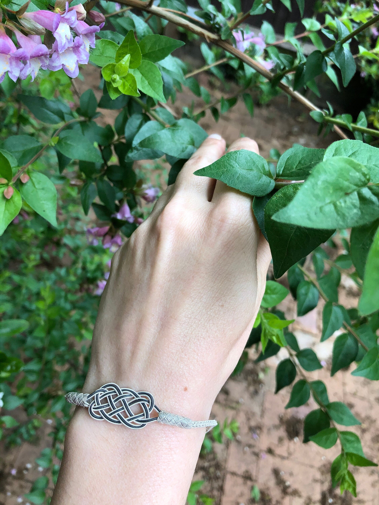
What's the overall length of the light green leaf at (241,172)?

2.9 centimeters

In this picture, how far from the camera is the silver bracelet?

17.9 centimeters

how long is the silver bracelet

6.4 centimeters

